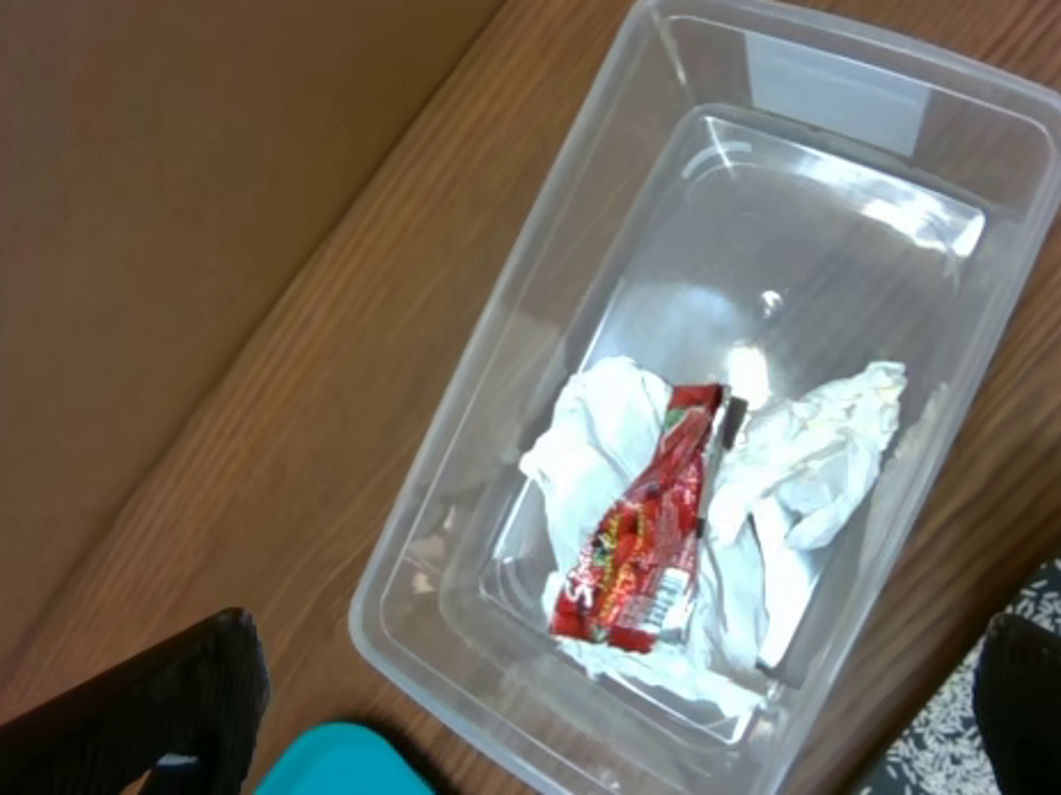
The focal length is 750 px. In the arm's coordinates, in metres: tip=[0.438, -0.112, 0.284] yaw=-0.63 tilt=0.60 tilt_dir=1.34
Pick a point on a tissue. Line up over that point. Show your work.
Tissue: pixel (819, 438)
Spot straight below the gripper: (768, 520)
Error right in the image ≈ 0.025 m
Error up in the image ≈ 0.038 m
Image right, in the arm's axes = (cos(yaw), sin(yaw)) = (cos(-0.63), sin(-0.63)) = (0.808, -0.589)
Image up, in the arm's axes = (-sin(yaw), cos(yaw)) = (0.589, 0.808)
Move = error right × image right + error up × image up = 0.025 × (0.808, -0.589) + 0.038 × (0.589, 0.808) = (0.043, 0.016) m
Goal = tip + move = (0.438, -0.112) + (0.043, 0.016) = (0.481, -0.096) m
Distance to move = √(0.043² + 0.016²) = 0.046 m
Lined up before the move (within 0.02 m)? 0.046 ≥ 0.02, so no
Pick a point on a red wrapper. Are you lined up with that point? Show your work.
Red wrapper: pixel (647, 532)
Spot straight below the gripper: (768, 520)
Error right in the image ≈ -0.054 m
Error up in the image ≈ -0.006 m
Image right, in the arm's axes = (cos(yaw), sin(yaw)) = (cos(-0.63), sin(-0.63)) = (0.808, -0.589)
Image up, in the arm's axes = (-sin(yaw), cos(yaw)) = (0.589, 0.808)
Move = error right × image right + error up × image up = -0.054 × (0.808, -0.589) + (-0.006) × (0.589, 0.808) = (-0.047, 0.027) m
Goal = tip + move = (0.438, -0.112) + (-0.047, 0.027) = (0.391, -0.085) m
Distance to move = √((-0.047)² + 0.027²) = 0.054 m
Lined up (within 0.02 m)? 0.054 ≥ 0.02, so no
